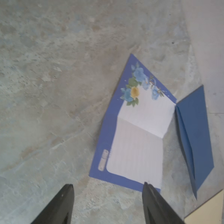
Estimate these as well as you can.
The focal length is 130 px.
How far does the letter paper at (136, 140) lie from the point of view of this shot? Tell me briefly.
19.6 cm from the camera.
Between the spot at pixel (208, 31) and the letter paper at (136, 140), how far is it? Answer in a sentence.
I'd say 27.5 cm.
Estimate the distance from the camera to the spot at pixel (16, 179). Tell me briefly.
Roughly 11.8 cm from the viewpoint.
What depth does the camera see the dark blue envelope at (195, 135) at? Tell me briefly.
Approximately 27.8 cm.
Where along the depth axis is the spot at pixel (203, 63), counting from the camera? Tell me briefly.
Looks like 29.0 cm.
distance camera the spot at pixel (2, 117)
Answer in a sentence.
I'd estimate 11.2 cm.
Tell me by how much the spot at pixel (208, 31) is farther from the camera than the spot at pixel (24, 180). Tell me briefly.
Roughly 15.9 cm.
